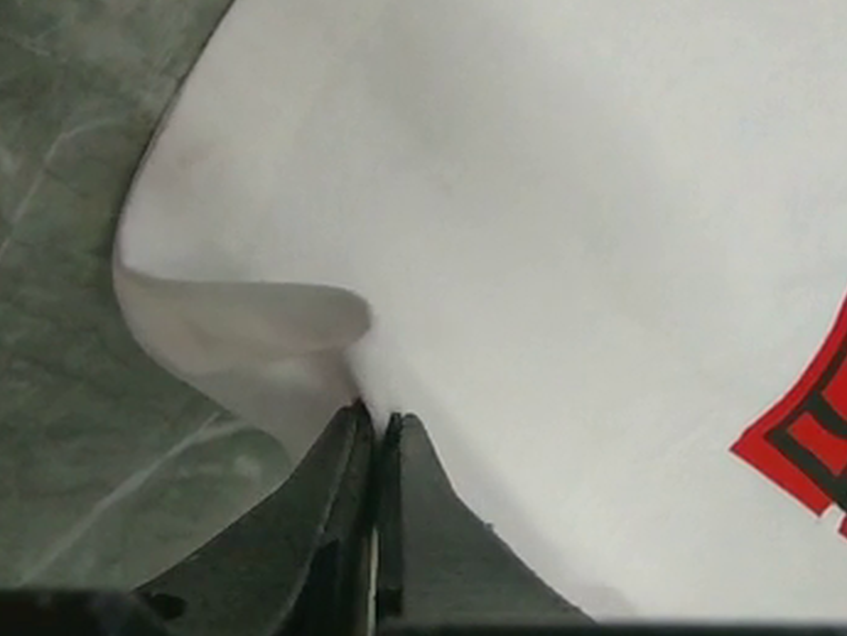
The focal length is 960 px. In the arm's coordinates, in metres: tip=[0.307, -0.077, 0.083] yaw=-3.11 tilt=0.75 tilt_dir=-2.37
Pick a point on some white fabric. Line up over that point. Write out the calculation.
White fabric: at (563, 109)
Where the gripper would land: (315, 378)
Gap right in the picture ≈ 0.083 m
Gap up in the picture ≈ 0.032 m
Picture right, in the arm's axes = (cos(yaw), sin(yaw)) = (cos(-3.11), sin(-3.11)) = (-1.000, -0.032)
Picture up, in the arm's axes = (-sin(yaw), cos(yaw)) = (0.032, -1.000)
Move = gap right * picture right + gap up * picture up = 0.083 * (-1.000, -0.032) + 0.032 * (0.032, -1.000) = (-0.082, -0.035) m
New position = tip + move = (0.307, -0.077) + (-0.082, -0.035) = (0.225, -0.112) m
Distance to move = sqrt((-0.082)^2 + (-0.035)^2) = 0.089 m
Lined up to begin with (within 0.02 m)? 0.089 >= 0.02, so no
